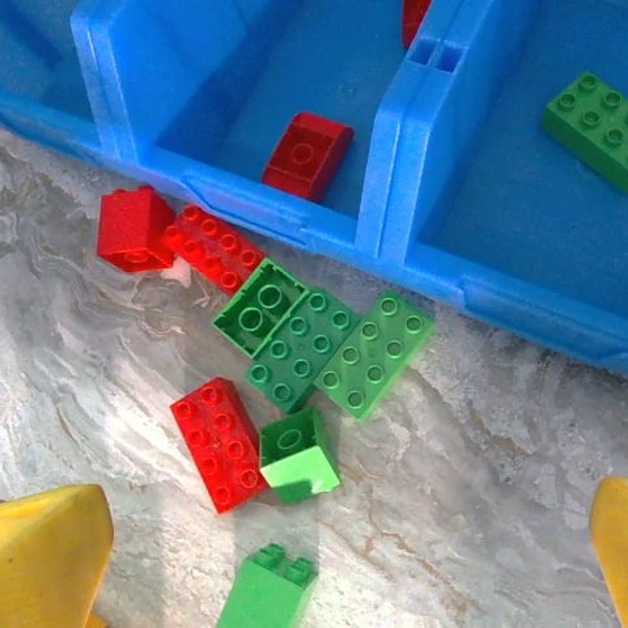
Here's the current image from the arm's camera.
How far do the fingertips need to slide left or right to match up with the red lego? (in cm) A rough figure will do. Left 2 centimeters
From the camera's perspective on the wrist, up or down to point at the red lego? Up
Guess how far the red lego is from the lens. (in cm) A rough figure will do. 30 centimeters
